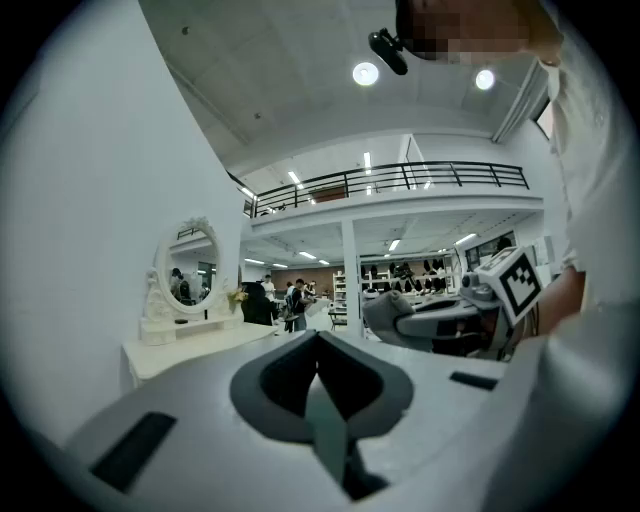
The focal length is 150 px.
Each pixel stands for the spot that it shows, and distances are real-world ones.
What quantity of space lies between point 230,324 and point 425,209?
3.415 metres

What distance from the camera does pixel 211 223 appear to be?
1.085 metres

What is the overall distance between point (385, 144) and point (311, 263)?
576.4cm

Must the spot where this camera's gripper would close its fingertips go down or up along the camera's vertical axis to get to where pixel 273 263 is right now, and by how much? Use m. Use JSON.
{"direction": "down", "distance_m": 0.316}

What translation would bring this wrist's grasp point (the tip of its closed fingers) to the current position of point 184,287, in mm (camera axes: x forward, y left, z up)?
(732, 949, -175)

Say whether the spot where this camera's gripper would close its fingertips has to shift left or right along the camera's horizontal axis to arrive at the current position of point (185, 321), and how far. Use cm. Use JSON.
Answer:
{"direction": "left", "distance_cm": 86.6}

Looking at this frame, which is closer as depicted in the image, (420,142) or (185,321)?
(185,321)

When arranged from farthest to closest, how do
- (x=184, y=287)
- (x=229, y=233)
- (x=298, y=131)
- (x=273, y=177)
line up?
(x=273, y=177) > (x=298, y=131) > (x=229, y=233) > (x=184, y=287)

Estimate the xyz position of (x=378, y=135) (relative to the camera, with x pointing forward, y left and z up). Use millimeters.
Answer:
(3240, -1608, 3206)

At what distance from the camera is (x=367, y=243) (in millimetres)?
4795

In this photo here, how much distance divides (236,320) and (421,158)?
191.69 inches

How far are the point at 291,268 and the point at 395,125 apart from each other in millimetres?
6713

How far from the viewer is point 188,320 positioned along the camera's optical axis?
778 millimetres

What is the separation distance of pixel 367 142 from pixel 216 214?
485.5cm

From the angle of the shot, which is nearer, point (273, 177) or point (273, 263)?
point (273, 177)

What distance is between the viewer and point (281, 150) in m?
4.008

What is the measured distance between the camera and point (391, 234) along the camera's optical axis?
429.5 centimetres

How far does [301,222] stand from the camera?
3372mm

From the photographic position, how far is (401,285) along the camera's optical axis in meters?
3.075

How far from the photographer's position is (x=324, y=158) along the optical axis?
4.527m

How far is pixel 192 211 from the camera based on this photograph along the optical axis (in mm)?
905

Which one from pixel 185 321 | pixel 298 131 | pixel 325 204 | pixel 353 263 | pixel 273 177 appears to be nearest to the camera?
pixel 185 321

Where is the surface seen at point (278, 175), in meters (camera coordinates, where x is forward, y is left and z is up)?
(5.164, 1.490, 2.994)

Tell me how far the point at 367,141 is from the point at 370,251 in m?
3.661

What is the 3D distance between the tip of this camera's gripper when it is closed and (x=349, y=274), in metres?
2.761

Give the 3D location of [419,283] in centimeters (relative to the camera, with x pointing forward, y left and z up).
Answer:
(279.1, -212.6, -59.6)

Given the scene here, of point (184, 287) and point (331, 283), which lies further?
point (331, 283)
